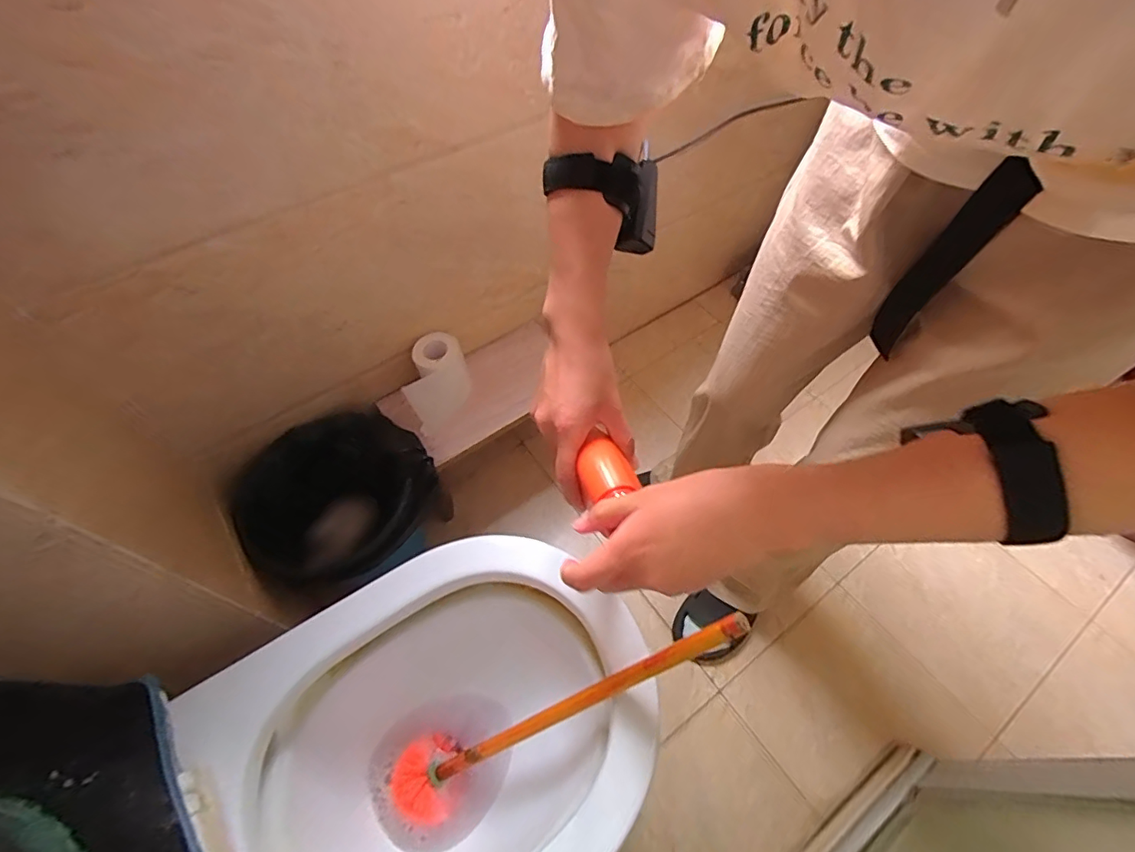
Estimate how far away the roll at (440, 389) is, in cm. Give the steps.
Edges: (432, 332), (432, 434)
Physical size ≈ 17.7 cm
Size in pixels = 434 - 332 = 102 px
Focal length ≈ 520 px
Depth = focal length × physical size / size in pixels = 520 × 17.7 / 102 = 90.2 cm
